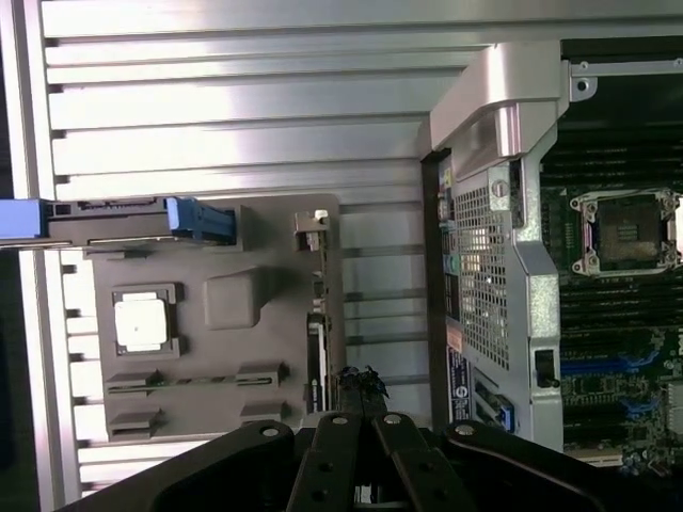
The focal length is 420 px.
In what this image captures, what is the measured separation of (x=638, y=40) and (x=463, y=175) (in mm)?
121

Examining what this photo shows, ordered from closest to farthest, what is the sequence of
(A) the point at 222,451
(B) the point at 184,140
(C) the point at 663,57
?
(A) the point at 222,451
(C) the point at 663,57
(B) the point at 184,140

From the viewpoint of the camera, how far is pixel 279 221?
37.1 centimetres

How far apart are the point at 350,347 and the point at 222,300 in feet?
0.582

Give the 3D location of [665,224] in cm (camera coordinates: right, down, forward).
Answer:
(28.4, -3.2, 36.4)

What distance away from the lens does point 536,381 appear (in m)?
0.216

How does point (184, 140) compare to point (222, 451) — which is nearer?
point (222, 451)

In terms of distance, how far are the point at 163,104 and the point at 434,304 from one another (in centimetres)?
29.8

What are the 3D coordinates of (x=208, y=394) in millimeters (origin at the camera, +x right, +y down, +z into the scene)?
(-117, 118, 370)

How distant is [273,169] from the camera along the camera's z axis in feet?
1.229

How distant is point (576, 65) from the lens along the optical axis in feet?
0.696

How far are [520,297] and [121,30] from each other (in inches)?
15.54

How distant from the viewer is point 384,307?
0.382 meters

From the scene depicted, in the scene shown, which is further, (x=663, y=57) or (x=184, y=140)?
(x=184, y=140)

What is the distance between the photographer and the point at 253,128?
1.223ft

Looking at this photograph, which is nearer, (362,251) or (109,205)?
(109,205)

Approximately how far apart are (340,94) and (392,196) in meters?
0.102

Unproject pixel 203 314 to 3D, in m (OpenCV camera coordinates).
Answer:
(-0.121, 0.047, 0.370)

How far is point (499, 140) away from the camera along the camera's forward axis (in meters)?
0.223

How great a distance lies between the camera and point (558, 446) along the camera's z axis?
217mm

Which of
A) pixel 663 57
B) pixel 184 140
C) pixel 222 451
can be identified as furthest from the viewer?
pixel 184 140

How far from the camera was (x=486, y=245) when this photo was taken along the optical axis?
267 mm

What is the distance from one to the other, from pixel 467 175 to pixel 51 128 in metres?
0.359
